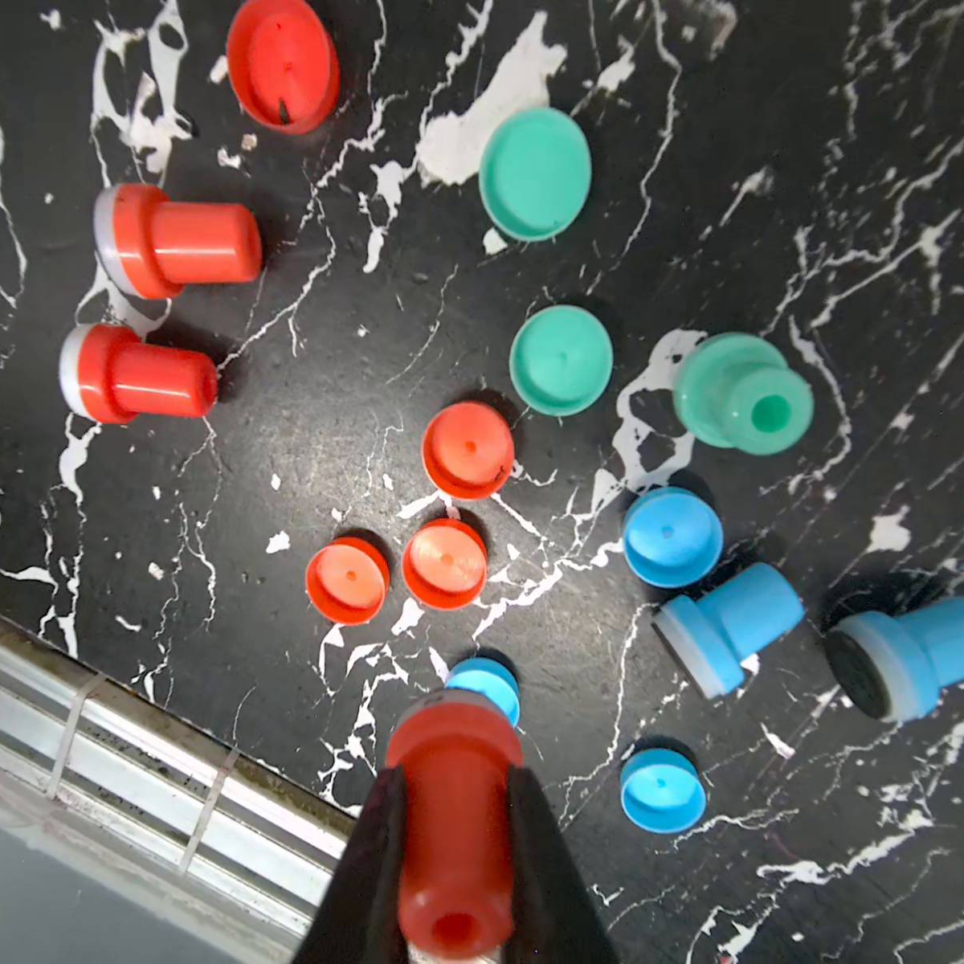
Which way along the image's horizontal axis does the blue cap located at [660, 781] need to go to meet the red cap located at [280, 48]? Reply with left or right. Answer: left
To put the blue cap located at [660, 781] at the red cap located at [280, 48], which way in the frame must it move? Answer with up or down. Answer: up
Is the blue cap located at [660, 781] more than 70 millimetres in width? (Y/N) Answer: N
